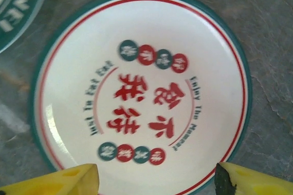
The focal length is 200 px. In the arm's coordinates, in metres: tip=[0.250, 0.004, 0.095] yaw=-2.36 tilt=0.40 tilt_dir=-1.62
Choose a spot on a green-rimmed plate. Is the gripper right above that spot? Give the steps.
Green-rimmed plate: at (10, 6)
Where the gripper would land: (126, 123)
Error right in the image: about -0.072 m
Error up in the image: about 0.087 m
Image right, in the arm's axes = (cos(yaw), sin(yaw)) = (cos(-2.36), sin(-2.36)) = (-0.710, -0.704)
Image up, in the arm's axes = (-sin(yaw), cos(yaw)) = (0.704, -0.710)
Move = error right * image right + error up * image up = -0.072 * (-0.710, -0.704) + 0.087 * (0.704, -0.710) = (0.112, -0.011) m
Target = tip + move = (0.250, 0.004) + (0.112, -0.011) = (0.362, -0.007) m
Length of the move = sqrt(0.112^2 + (-0.011)^2) = 0.113 m
Lined up (within 0.02 m)? 0.113 >= 0.02, so no
